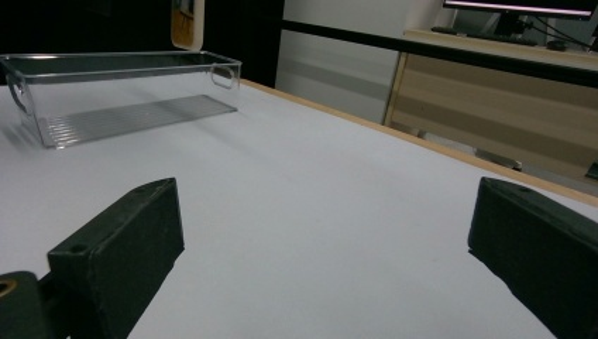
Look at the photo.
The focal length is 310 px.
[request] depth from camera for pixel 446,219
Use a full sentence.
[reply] In camera coordinates, pixel 446,219 has a depth of 27.9 cm.
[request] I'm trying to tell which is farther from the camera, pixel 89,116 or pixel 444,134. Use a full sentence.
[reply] Between pixel 444,134 and pixel 89,116, the one that lies farther from the camera is pixel 444,134.
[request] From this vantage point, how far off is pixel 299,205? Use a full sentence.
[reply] The distance from the camera to pixel 299,205 is 27.4 cm.
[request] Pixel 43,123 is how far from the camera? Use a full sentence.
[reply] The camera's distance to pixel 43,123 comes out to 30.4 cm.
